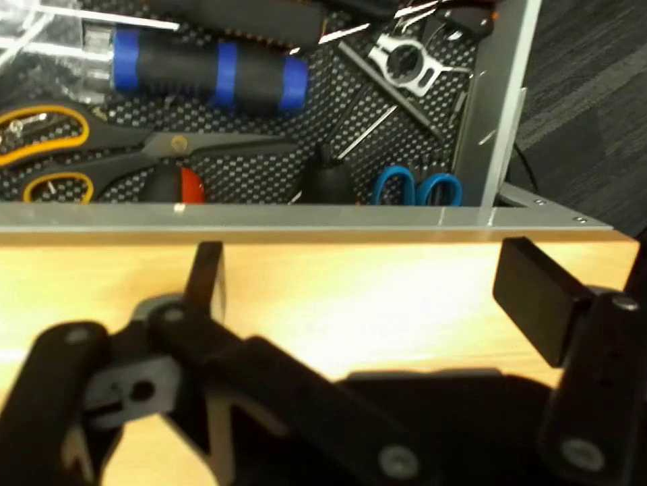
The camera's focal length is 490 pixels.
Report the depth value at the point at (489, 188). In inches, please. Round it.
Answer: 14 inches
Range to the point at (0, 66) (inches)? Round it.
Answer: 11 inches
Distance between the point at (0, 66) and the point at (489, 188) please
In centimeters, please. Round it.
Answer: 32 centimeters
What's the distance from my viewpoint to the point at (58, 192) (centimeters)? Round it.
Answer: 32 centimeters
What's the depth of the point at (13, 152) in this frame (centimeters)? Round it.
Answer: 30 centimeters
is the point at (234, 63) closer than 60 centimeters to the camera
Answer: yep
